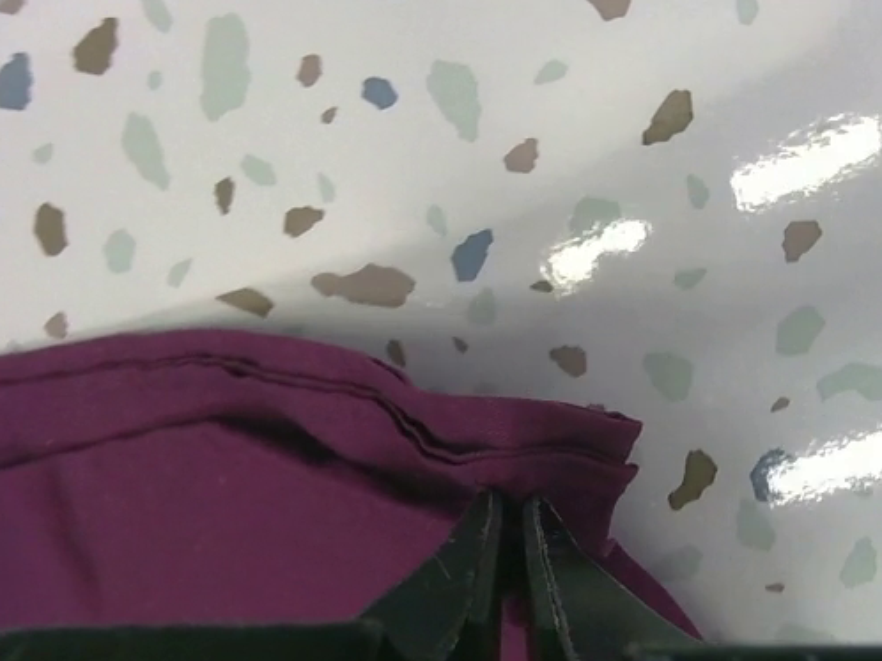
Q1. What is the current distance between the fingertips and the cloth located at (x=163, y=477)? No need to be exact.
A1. 5 inches.

